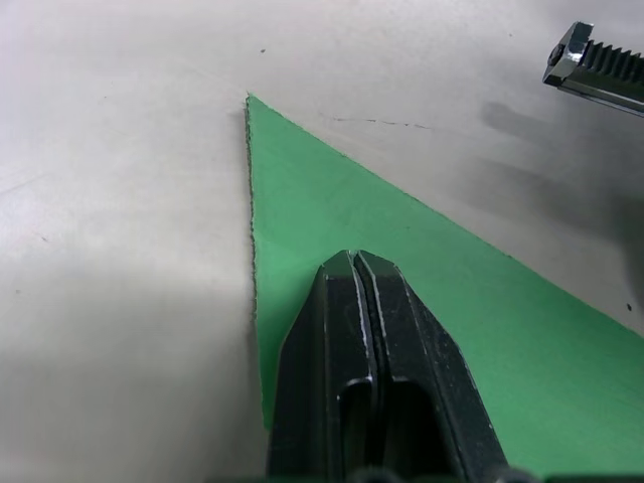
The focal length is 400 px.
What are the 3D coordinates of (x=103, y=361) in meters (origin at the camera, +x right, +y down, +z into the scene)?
(-0.053, 0.029, 0.095)

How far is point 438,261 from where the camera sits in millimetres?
106

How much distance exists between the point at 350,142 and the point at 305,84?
0.100 ft

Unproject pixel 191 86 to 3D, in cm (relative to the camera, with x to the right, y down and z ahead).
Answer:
(-4.6, -5.5, 14.0)

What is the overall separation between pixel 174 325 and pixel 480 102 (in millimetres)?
130

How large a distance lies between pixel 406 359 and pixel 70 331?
85 millimetres

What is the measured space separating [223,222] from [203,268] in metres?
0.015

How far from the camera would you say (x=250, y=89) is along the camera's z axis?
13.9 centimetres

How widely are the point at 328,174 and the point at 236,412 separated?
7.1cm

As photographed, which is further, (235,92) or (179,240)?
(235,92)

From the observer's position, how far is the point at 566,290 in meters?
0.113

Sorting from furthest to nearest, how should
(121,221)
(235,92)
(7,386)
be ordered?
(235,92) → (121,221) → (7,386)

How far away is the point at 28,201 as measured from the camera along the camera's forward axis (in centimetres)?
11.6

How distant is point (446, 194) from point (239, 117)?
7.2cm

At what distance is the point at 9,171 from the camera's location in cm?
12.1

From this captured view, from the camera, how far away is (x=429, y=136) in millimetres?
136

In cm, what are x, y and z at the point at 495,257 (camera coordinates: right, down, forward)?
(4.9, 0.5, 11.1)

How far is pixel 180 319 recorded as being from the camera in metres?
0.099

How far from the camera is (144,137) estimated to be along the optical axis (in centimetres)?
12.9

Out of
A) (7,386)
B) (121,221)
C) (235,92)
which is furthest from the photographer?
(235,92)

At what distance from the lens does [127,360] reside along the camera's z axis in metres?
0.095

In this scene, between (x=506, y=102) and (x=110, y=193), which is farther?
(x=506, y=102)

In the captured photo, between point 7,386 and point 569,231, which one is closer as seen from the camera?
point 7,386
